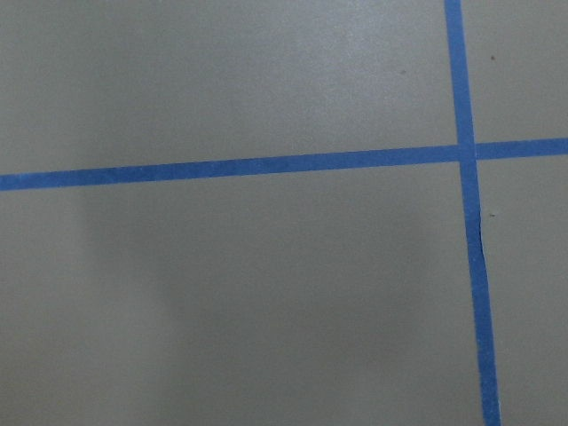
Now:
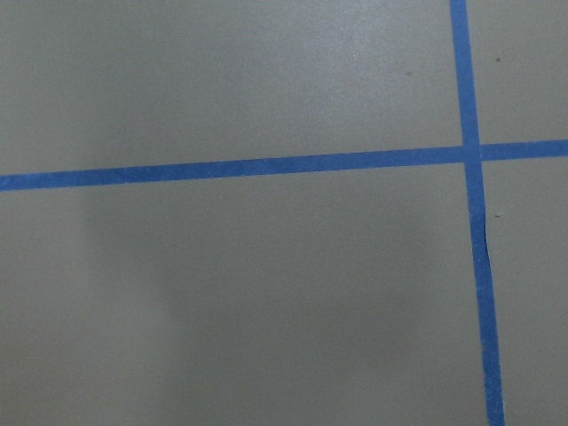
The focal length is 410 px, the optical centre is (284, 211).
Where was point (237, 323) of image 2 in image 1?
[231, 323]
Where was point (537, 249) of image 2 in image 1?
[532, 248]
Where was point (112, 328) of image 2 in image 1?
[105, 329]
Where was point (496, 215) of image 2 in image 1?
[491, 214]
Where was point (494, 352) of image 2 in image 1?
[490, 352]
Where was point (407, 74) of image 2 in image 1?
[402, 72]
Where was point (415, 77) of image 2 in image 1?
[410, 76]
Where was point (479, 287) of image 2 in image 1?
[474, 287]
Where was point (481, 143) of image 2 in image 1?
[476, 142]
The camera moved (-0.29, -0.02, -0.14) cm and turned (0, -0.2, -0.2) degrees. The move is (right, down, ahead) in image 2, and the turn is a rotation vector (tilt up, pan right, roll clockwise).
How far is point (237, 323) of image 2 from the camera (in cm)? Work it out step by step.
Match in image 1: (231, 323)
Lens distortion: small
With the camera's turn undone = (231, 323) rotated by (0, 0.2, 0.2) degrees = (232, 323)
Shift in x = 232 − 237 = -5 px, too small to triangulate
Depth by eye ≈ 24.6 cm
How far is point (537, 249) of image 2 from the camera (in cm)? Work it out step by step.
Match in image 1: (532, 248)
Lens distortion: small
With the camera's turn undone = (532, 248) rotated by (0, 0.2, 0.2) degrees = (534, 249)
Shift in x = 534 − 537 = -3 px, too small to triangulate
Depth by eye ≈ 24.4 cm
